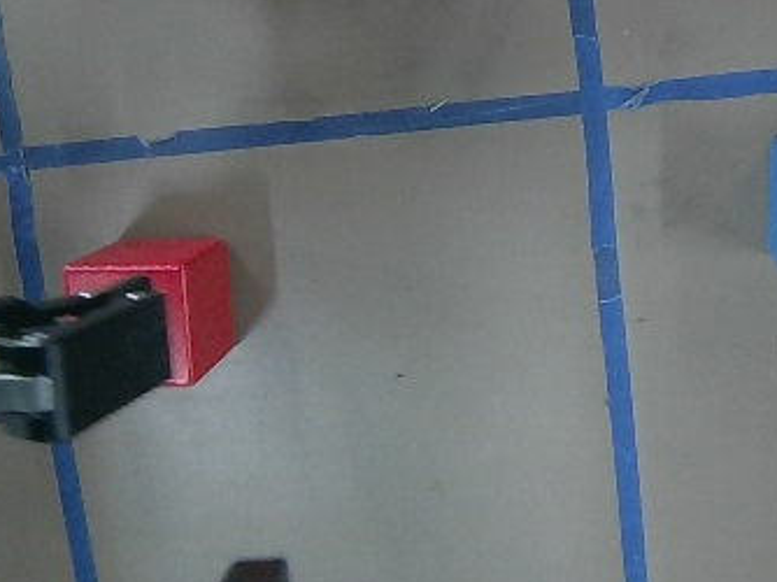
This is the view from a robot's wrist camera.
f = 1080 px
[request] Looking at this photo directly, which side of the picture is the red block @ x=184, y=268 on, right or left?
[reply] Left
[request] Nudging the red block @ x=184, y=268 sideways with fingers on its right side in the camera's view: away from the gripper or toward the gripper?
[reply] Away from the gripper
